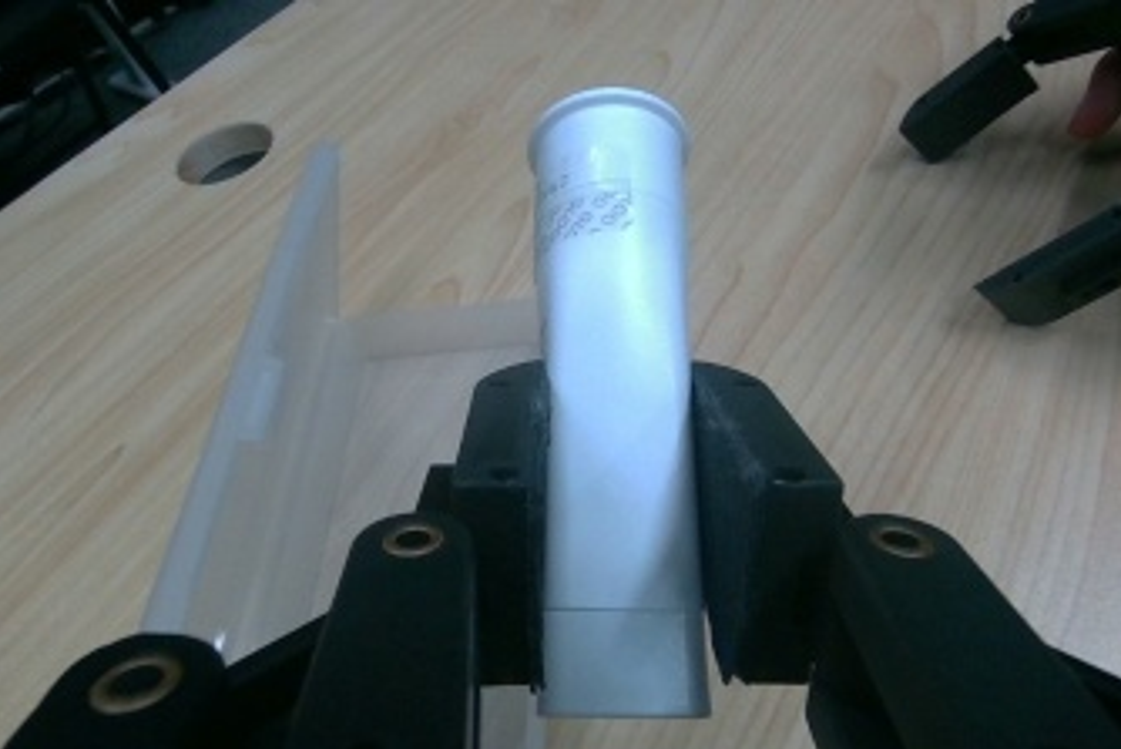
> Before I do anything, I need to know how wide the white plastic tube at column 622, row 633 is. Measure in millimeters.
Probably around 18 mm.
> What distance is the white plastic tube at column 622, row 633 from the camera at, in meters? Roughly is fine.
Depth: 0.09 m.
